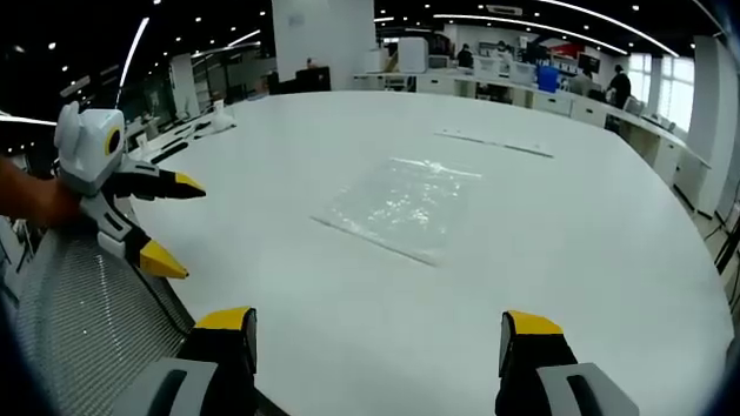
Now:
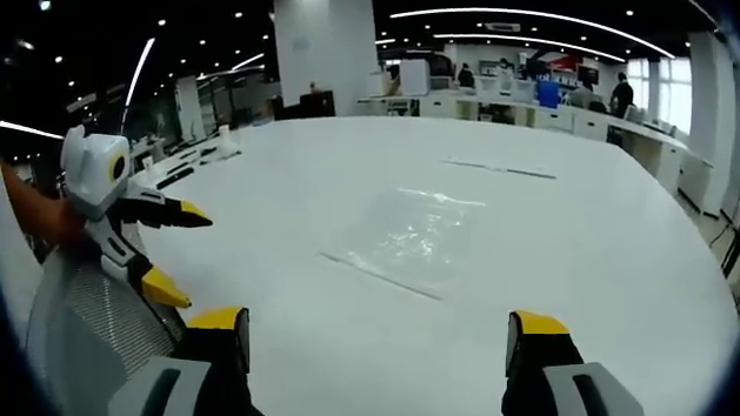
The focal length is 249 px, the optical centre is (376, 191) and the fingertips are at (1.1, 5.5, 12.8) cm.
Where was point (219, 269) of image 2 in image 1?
[212, 239]
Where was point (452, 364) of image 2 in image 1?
[447, 334]
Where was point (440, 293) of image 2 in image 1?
[436, 259]
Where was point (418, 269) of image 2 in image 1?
[414, 236]
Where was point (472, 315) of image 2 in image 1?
[467, 284]
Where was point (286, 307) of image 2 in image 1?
[279, 275]
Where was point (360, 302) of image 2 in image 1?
[354, 268]
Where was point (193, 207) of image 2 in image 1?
[187, 179]
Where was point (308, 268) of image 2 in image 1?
[302, 235]
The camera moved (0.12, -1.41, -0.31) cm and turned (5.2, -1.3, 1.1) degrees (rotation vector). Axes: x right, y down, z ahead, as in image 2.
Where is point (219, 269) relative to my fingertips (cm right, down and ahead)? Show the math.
In image 1: (212, 239)
Lens distortion: too large to triangulate
Estimated depth ≈ 27.0 cm
Right of the camera ≈ -20.7 cm
Down from the camera ≈ 10.3 cm
Offset = (right, down, depth) - fingertips = (-20.7, 10.3, 27.0) - (1.1, 5.5, 12.8) = (-21.8, 4.8, 14.2) cm
Between the fingers? no
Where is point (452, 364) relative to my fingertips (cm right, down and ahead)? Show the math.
In image 1: (447, 334)
Lens distortion: too large to triangulate
Estimated depth ≈ 15.4 cm
Right of the camera ≈ 6.0 cm
Down from the camera ≈ 13.6 cm
Offset = (right, down, depth) - fingertips = (6.0, 13.6, 15.4) - (1.1, 5.5, 12.8) = (4.9, 8.1, 2.6) cm
Between the fingers? no
